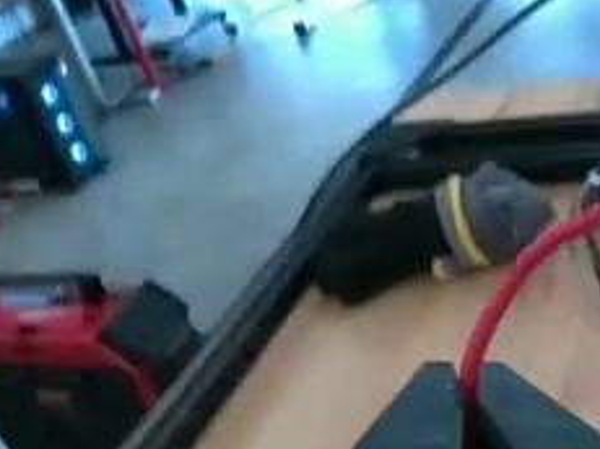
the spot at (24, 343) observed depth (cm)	166.1
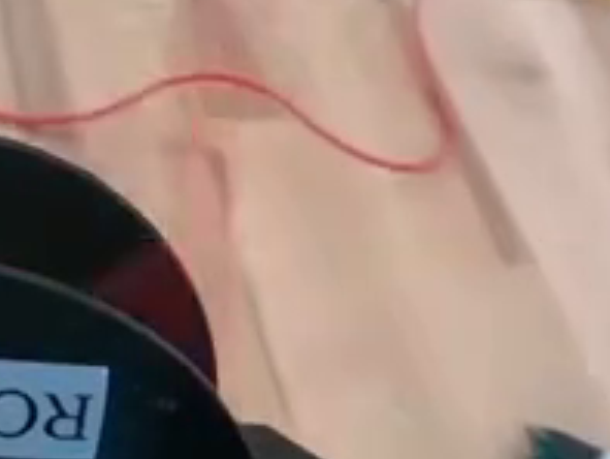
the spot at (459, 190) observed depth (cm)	34.8
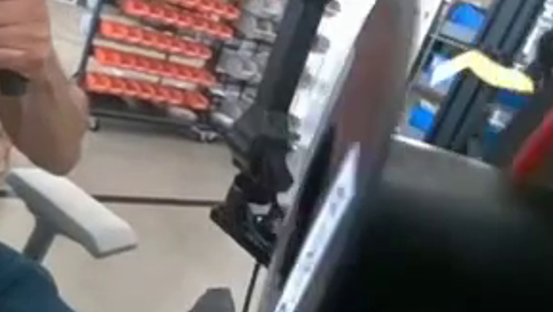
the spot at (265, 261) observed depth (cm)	83.5
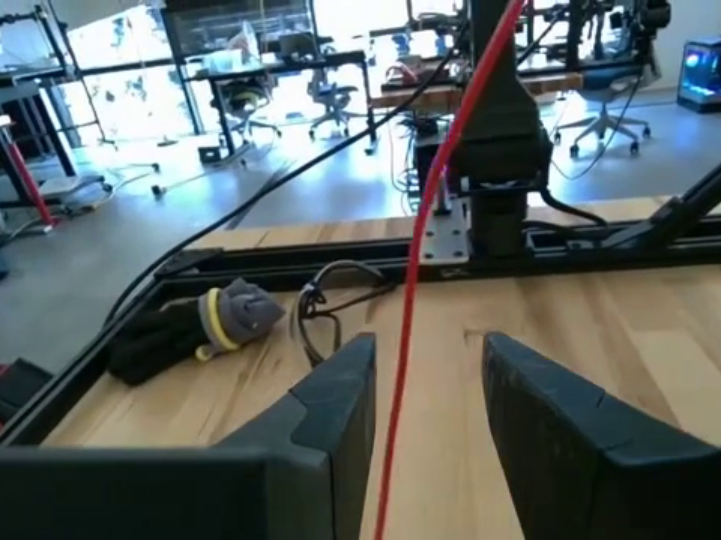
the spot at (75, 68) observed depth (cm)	426.2
